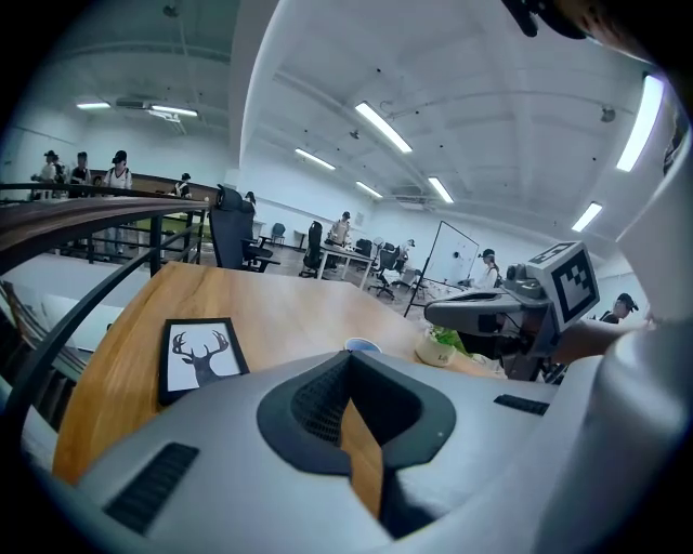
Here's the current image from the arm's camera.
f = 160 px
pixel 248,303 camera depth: 0.5 meters
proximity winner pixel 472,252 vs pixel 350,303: pixel 350,303
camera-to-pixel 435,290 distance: 4.3 meters
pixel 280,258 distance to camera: 4.4 meters
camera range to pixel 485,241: 4.0 meters
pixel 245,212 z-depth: 2.2 meters
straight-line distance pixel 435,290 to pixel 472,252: 2.0 meters
